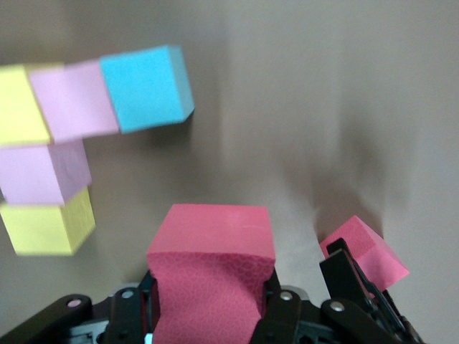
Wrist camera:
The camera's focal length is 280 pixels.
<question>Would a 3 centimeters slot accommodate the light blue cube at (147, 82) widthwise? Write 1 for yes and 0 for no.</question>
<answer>0</answer>
